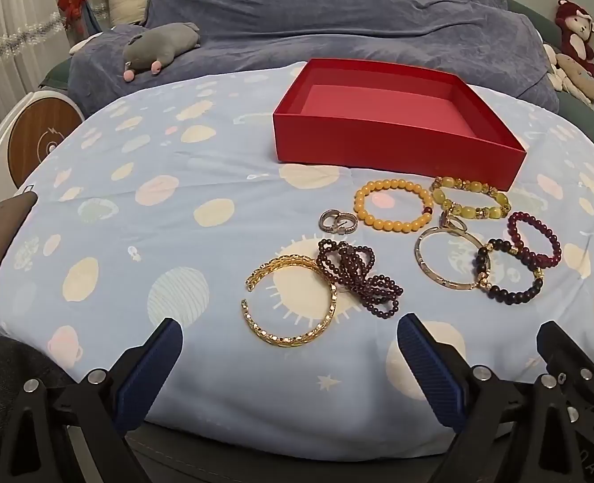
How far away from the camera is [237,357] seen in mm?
141

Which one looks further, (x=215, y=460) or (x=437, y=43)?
(x=437, y=43)

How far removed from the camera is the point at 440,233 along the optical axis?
19.0 cm

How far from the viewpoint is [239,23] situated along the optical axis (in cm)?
103.1

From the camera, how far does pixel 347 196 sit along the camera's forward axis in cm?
21.8

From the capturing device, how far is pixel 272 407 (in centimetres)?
12.2

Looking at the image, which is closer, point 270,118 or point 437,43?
point 270,118

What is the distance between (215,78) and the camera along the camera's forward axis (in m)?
0.483

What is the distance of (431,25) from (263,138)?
4.342 feet

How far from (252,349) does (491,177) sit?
0.832ft

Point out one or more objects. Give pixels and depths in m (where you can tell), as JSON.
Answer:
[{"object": "gold cuff bangle", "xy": [334, 301]}, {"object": "empty red box", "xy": [394, 145], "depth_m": 0.216}, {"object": "thin metal bangle", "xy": [421, 261]}, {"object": "yellow bead bracelet", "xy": [394, 229]}, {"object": "green-gold bracelet", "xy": [472, 209]}, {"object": "red bead bracelet", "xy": [554, 239]}]

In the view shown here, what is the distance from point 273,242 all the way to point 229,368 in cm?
9.2

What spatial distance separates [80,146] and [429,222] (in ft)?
1.794

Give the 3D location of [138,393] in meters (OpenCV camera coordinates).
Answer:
(-0.050, 0.049, 0.067)

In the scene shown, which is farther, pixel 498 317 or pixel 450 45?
pixel 450 45

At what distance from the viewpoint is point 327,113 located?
12.56 inches

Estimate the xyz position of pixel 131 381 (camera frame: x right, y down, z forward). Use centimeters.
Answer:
(-5.0, 4.3, 6.4)

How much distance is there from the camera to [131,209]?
22.8 centimetres
